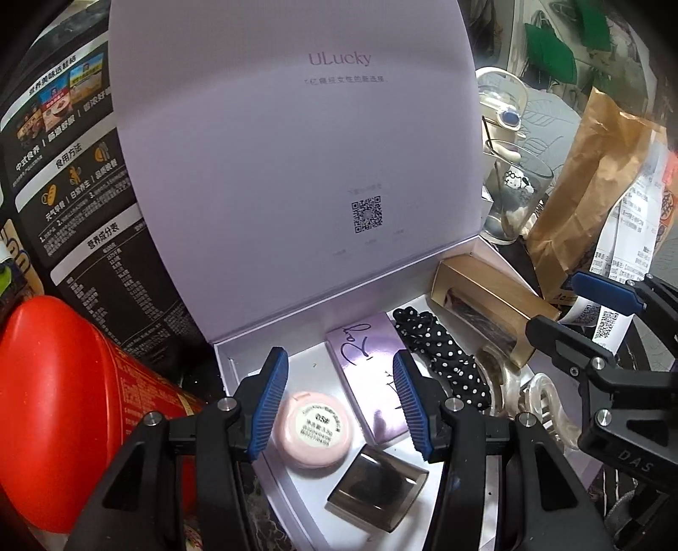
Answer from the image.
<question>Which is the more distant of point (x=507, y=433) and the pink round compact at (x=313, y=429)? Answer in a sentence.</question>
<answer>Between point (x=507, y=433) and the pink round compact at (x=313, y=429), the object deeper in the scene is the pink round compact at (x=313, y=429).</answer>
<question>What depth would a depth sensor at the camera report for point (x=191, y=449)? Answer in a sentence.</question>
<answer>From where the picture was taken, point (x=191, y=449) is about 6.1 cm away.</answer>
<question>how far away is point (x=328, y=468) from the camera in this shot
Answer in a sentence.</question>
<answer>The camera sees point (x=328, y=468) at a depth of 14.3 cm.</answer>
